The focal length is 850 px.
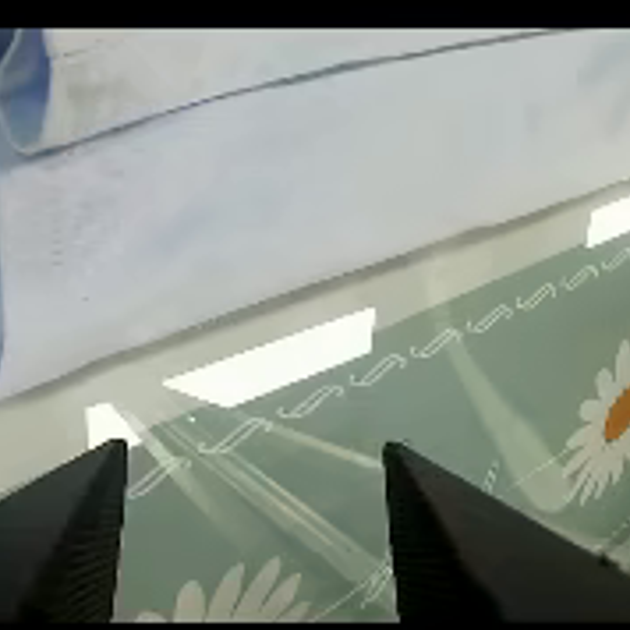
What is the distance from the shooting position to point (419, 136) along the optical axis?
296mm

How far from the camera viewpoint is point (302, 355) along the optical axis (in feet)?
0.979

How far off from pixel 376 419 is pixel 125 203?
0.160 metres

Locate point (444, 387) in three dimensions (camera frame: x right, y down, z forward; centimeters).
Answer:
(5.5, 3.1, 36.9)

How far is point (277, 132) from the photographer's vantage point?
0.252m

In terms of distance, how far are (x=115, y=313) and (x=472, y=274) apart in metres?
0.169

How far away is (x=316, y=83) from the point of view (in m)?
0.256

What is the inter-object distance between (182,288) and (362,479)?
14.0 cm

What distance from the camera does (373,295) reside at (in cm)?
31.4

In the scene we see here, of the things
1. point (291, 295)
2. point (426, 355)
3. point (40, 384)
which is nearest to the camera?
point (40, 384)

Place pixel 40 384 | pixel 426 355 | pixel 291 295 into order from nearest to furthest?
pixel 40 384, pixel 291 295, pixel 426 355

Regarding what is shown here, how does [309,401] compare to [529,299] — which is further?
[529,299]

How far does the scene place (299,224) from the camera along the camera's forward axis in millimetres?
272

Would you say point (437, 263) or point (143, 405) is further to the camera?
point (437, 263)

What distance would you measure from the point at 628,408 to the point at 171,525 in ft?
1.095

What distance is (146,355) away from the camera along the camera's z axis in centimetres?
24.9

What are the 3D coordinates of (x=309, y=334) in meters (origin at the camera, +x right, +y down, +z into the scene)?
(-0.002, 0.007, 0.297)

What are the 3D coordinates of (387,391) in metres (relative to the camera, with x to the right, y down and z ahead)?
(0.029, 0.030, 0.341)

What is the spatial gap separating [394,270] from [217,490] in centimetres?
10.3

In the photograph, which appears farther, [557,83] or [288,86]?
[557,83]

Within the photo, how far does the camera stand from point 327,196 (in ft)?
0.908

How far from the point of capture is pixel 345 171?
0.911 ft

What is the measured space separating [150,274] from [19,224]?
4.6 centimetres
